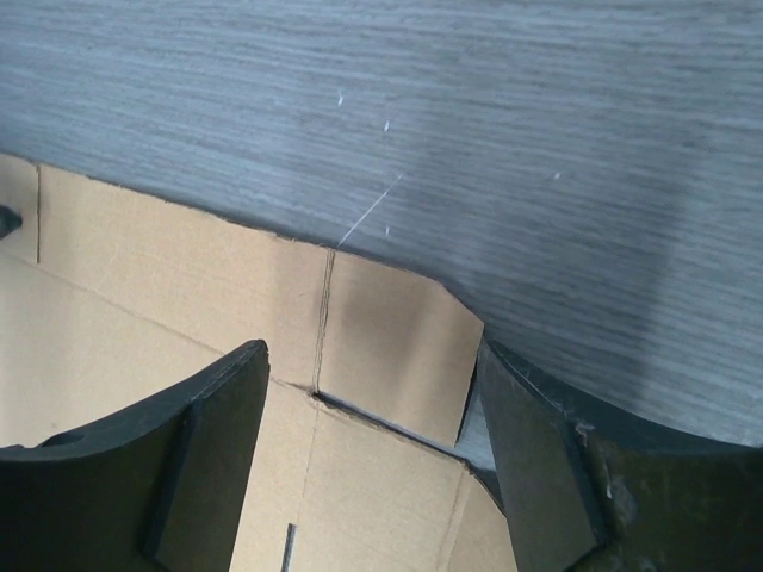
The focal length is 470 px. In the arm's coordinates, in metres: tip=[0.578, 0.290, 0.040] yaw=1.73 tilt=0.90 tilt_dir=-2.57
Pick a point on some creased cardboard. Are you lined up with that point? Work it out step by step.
Creased cardboard: pixel (19, 196)
Where the gripper would land if lowered straight down: (390, 339)
Gap right in the image ≈ -0.234 m
Gap up in the image ≈ 0.064 m
Image right, in the arm's axes = (cos(yaw), sin(yaw)) = (cos(1.73), sin(1.73)) = (-0.159, 0.987)
Image up, in the arm's axes = (-sin(yaw), cos(yaw)) = (-0.987, -0.159)
Move = gap right × image right + gap up × image up = -0.234 × (-0.159, 0.987) + 0.064 × (-0.987, -0.159) = (-0.026, -0.241) m
Target = tip + move = (0.578, 0.290) + (-0.026, -0.241) = (0.552, 0.049) m
Distance to move = √((-0.026)² + (-0.241)²) = 0.242 m
Lined up (within 0.02 m)? 0.242 ≥ 0.02, so no
